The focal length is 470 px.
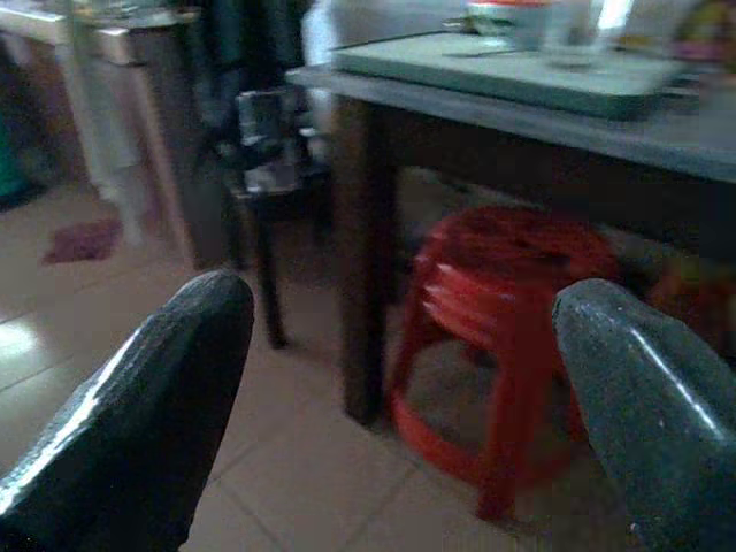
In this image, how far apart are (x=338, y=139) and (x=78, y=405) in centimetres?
57.7

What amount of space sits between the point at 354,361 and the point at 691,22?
27.64 inches

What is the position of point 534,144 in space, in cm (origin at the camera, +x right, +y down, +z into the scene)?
(15.3, -11.9, 42.6)

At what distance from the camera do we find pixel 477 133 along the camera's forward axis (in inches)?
18.04

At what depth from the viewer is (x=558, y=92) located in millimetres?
416

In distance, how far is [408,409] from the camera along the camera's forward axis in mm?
851

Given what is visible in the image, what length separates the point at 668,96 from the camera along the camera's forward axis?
456 millimetres

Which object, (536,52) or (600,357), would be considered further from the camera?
(536,52)

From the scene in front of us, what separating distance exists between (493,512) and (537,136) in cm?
63.7

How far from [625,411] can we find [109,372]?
0.08 m

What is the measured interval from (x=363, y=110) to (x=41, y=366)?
984mm

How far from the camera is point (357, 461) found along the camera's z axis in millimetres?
858

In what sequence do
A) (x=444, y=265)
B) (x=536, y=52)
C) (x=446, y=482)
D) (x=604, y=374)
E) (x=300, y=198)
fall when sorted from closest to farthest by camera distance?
(x=604, y=374) → (x=536, y=52) → (x=444, y=265) → (x=446, y=482) → (x=300, y=198)

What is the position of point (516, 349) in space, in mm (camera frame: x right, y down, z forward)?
(192, 99, 600)

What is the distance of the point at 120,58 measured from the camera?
112.6 cm

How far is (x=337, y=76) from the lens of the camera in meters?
0.54

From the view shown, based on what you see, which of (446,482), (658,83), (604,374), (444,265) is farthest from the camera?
(446,482)

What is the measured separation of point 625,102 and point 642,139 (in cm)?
5.5

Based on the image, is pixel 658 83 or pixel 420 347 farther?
pixel 420 347

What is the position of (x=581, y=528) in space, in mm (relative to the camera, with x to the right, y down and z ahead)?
(349, 421, 757)

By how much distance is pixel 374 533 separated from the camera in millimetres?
765

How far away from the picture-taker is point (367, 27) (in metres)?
0.91

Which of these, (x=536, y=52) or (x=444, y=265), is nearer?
(x=536, y=52)
